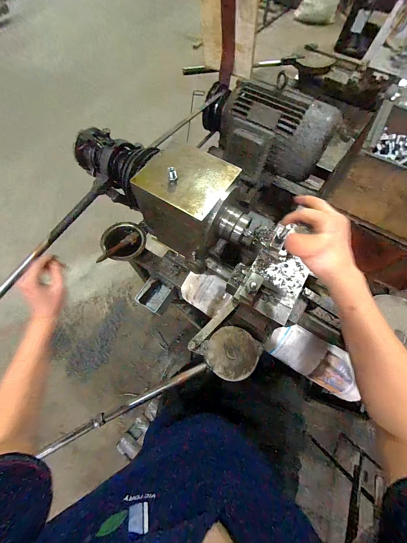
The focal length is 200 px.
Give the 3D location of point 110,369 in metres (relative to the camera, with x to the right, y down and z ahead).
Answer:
(-0.562, 0.588, 1.231)

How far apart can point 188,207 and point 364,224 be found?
45.1cm

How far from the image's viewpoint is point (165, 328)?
128.5 centimetres

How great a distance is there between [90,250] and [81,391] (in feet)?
2.729

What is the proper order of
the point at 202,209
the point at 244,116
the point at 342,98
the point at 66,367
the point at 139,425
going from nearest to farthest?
the point at 202,209 < the point at 244,116 < the point at 139,425 < the point at 342,98 < the point at 66,367

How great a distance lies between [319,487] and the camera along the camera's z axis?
0.428 metres

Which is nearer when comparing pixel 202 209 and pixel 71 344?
pixel 202 209

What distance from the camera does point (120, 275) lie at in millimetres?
1422

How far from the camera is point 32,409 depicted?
102.9 cm

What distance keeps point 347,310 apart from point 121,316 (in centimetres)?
129.0

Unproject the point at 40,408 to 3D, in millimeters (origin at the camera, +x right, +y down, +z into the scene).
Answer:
(-834, 701, 1048)

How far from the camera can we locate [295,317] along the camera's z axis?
463 mm

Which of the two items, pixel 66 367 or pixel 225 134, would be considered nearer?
pixel 225 134

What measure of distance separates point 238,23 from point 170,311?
48.88 inches

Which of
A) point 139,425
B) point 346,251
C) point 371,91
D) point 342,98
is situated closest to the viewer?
point 346,251

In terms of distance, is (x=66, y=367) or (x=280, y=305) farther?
(x=66, y=367)

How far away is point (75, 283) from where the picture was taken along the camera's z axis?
130.7cm

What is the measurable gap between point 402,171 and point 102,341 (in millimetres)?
1474

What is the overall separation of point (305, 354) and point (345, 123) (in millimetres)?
1018

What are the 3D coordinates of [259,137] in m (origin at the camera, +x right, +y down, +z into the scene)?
(0.149, -0.356, 0.542)

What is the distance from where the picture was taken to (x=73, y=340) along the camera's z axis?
48.41 inches

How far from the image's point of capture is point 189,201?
392 millimetres

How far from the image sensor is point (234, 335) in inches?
16.39
